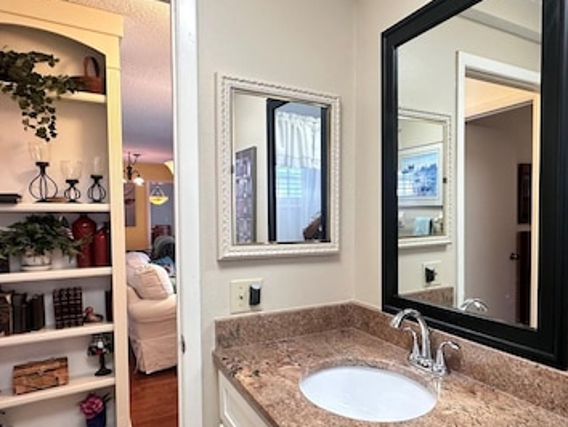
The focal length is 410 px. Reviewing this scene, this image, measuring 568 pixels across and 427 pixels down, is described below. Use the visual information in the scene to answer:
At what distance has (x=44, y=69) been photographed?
2497 mm

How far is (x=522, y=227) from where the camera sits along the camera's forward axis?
100 centimetres

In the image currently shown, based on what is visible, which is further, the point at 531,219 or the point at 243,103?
the point at 243,103

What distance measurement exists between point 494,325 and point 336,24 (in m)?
1.27

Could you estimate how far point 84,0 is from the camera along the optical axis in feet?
7.85

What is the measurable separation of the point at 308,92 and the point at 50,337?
72.8 inches

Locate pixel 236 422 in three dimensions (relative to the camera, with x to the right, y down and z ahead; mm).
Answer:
(-133, 647, 1269)

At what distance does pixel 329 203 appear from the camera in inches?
64.1

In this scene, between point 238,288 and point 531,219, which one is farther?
point 238,288

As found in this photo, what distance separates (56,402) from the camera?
2.50m

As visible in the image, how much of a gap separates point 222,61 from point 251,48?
123mm

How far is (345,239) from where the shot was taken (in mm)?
1671

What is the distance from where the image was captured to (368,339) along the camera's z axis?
1509 millimetres

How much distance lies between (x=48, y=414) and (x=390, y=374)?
213cm

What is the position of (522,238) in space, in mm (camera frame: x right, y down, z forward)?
(637, 67, 1001)

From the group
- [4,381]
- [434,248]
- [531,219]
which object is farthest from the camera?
[4,381]

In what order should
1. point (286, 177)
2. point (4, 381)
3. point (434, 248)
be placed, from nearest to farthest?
point (434, 248) → point (286, 177) → point (4, 381)

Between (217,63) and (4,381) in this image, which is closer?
(217,63)

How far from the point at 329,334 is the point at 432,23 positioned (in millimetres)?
1161

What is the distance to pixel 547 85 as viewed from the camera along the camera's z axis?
0.91 m

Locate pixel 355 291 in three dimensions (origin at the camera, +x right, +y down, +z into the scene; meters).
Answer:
(0.31, 0.33, 1.68)

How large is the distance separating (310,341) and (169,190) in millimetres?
7855

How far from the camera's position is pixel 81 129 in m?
2.55
